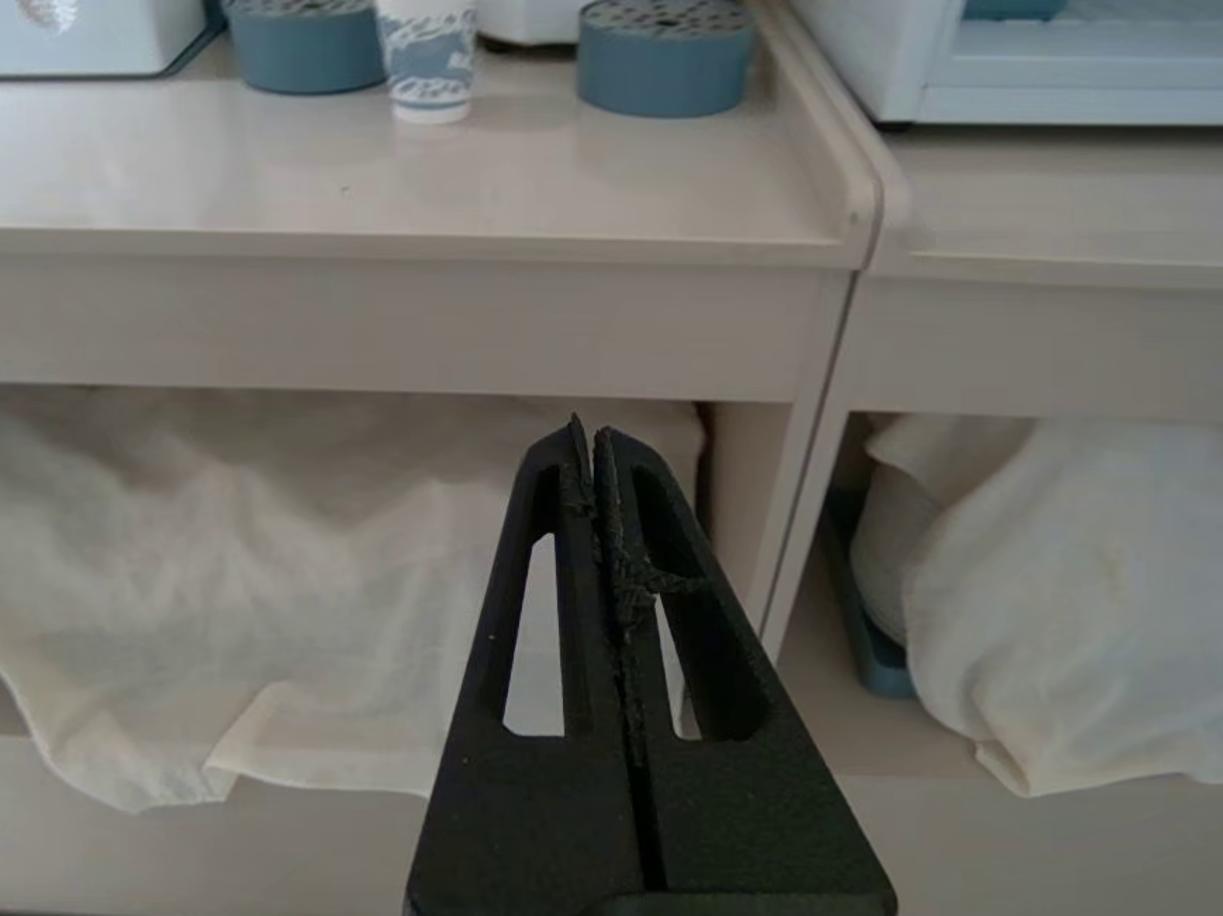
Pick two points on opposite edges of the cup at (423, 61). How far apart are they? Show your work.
Actual size ≈ 5.5 cm
Endpoints: (386, 61), (473, 61)
Size in pixels = 473 − 386 = 87 px
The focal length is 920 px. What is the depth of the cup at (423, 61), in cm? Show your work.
Depth = focal length × actual size / size in pixels = 920 × 5.5 / 87 = 58.2 cm
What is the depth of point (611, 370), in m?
0.528
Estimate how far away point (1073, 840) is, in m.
0.839
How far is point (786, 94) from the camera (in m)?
0.585
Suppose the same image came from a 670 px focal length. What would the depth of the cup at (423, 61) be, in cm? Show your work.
Depth = focal length × actual size / size in pixels = 670 × 5.5 / 87 = 42.4 cm
